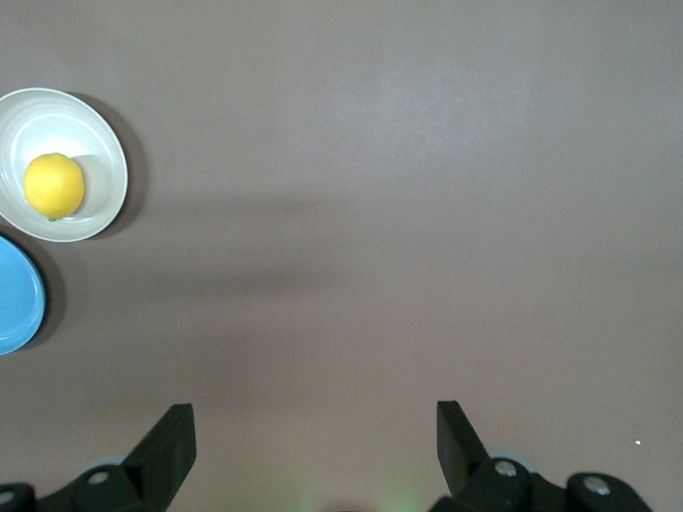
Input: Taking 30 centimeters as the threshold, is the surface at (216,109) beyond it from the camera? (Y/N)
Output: Y
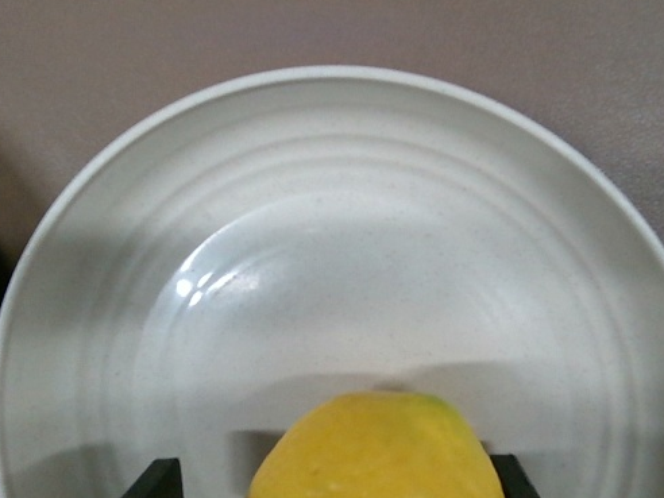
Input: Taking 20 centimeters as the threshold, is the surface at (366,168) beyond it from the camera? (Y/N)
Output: N
